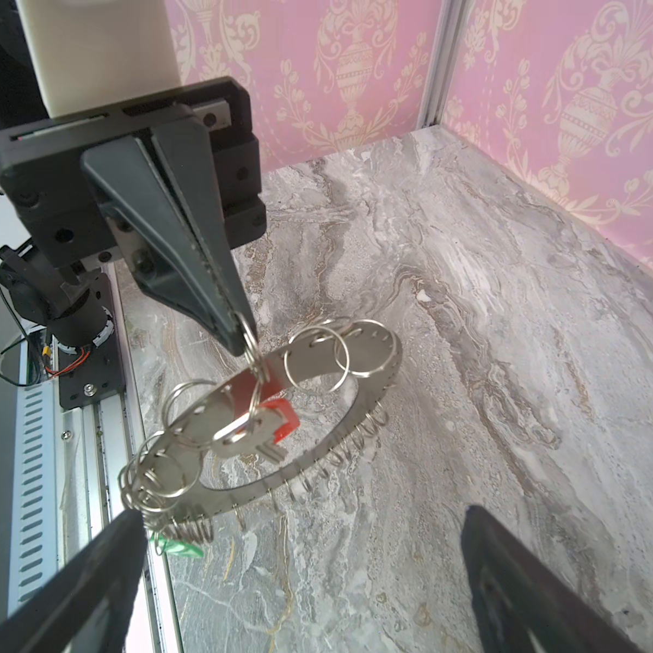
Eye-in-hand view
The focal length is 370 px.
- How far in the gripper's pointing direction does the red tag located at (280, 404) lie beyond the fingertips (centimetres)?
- Approximately 4.1 centimetres.
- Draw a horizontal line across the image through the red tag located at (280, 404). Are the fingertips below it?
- Yes.
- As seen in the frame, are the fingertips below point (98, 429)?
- Yes.
